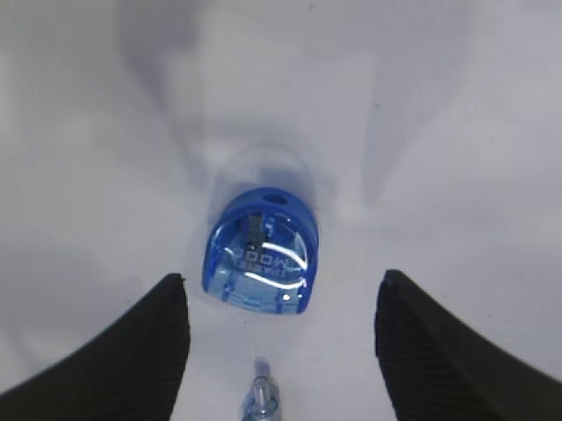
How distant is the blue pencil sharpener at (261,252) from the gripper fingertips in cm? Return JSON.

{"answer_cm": 1.6}

